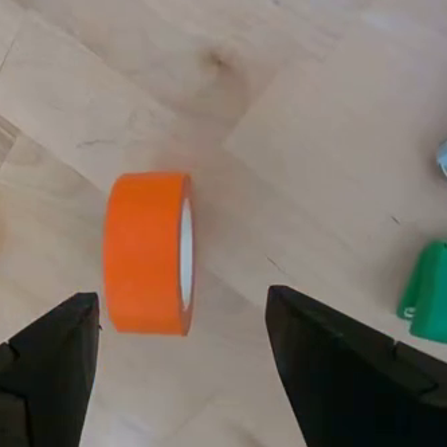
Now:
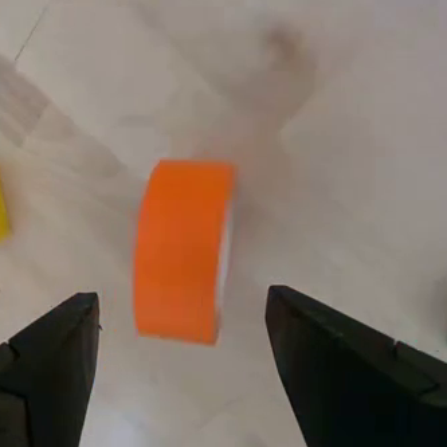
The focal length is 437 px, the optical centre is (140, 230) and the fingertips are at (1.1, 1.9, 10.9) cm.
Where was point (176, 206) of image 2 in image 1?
[135, 212]
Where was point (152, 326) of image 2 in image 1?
[129, 325]
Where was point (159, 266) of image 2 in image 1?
[126, 265]
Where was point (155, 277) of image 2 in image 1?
[125, 280]
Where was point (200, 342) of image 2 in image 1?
[175, 336]
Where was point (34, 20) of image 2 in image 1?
out of view
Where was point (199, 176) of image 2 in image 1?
[153, 185]
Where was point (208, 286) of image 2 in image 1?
[175, 283]
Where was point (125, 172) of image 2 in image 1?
[90, 188]
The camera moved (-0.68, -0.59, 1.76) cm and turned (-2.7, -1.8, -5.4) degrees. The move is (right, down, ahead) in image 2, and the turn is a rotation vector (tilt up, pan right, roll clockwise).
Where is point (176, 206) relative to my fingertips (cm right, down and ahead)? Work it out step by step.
Match in image 1: (135, 212)
Lens distortion: small
Without the rotation = (135, 212) rotated by (2.7, 1.8, 5.4) degrees = (151, 192)
Disparity in x = 151 − 176 = -25 px
Pixels from centre = 151 − 140 = 11 px
Depth = (focal length × move right − pixels from centre × move ahead) / disparity = (437 × (-0.68) − 11 × 1.76) / (-25) = (-297.16 − 19.36) / (-25) = -316.52 / (-25) = 12.7 cm
Right of the camera = (x − centre x) × depth / focal length = (176 − 140) × 12.7 / 437 = 1.0 cm
Down from the camera = (y − centre y) × depth / focal length = (206 − 230) × 12.7 / 437 = -0.7 cm
From the fingertips = (right, down, depth) − fingertips = (1.0, -0.7, 12.7) − (1.1, 1.9, 10.9) = (-0.1, -2.6, 1.8) cm
Would closing now pinch that exact spot? no
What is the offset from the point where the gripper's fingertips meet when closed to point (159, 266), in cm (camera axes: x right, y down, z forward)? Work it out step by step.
Match in image 1: (126, 265)
Lens distortion: small
Without the rotation = (126, 265) rotated by (2.7, 1.8, 5.4) degrees = (137, 244)
Disparity in x = 137 − 159 = -22 px
Pixels from centre = 137 − 140 = -3 px
Depth = (focal length × move right − pixels from centre × move ahead) / disparity = (437 × (-0.68) − (-3) × 1.76) / (-22) = (-297.16 − (-5.28)) / (-22) = -291.88 / (-22) = 13.3 cm
Right of the camera = (x − centre x) × depth / focal length = (159 − 140) × 13.3 / 437 = 0.6 cm
Down from the camera = (y − centre y) × depth / focal length = (266 − 230) × 13.3 / 437 = 1.1 cm
From the fingertips = (right, down, depth) − fingertips = (0.6, 1.1, 13.3) − (1.1, 1.9, 10.9) = (-0.5, -0.8, 2.4) cm
Would closing now pinch that exact spot? no
